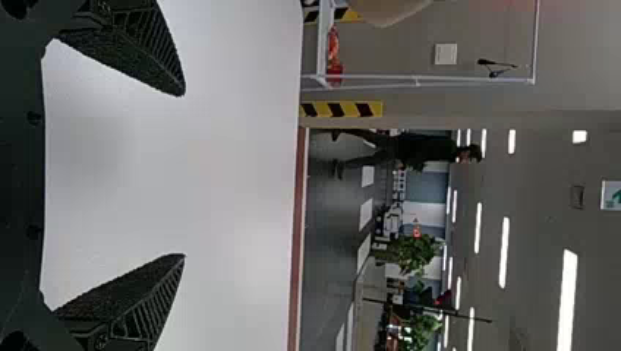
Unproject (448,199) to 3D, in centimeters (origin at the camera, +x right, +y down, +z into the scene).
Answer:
(407.6, 75.1, 932.9)

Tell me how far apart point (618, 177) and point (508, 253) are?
3.260 metres

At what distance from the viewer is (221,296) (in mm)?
380

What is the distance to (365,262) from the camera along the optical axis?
758.1cm

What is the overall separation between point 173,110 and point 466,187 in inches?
395.95

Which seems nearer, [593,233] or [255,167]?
[255,167]

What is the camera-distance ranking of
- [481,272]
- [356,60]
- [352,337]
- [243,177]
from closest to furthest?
1. [243,177]
2. [356,60]
3. [352,337]
4. [481,272]

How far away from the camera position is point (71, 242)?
0.682 feet

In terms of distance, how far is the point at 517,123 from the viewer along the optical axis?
2.162 meters

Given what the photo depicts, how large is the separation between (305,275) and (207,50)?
3.197 metres

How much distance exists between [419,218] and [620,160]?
23.114ft

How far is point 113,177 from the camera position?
235 mm

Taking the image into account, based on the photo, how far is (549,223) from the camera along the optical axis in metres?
3.993

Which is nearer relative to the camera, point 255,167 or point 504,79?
point 255,167

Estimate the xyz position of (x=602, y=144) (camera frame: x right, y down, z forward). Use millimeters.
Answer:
(2750, -285, 2958)

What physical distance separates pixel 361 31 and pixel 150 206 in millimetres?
2115

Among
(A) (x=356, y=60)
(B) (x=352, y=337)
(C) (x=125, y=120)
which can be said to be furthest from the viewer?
(B) (x=352, y=337)

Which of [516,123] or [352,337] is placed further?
[352,337]

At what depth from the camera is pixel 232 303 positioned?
1.320 feet

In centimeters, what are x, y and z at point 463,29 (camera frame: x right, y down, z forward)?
(91.5, -86.6, 188.4)

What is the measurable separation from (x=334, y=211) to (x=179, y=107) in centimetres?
419.7

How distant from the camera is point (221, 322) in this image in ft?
1.256

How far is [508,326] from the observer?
5.267 metres
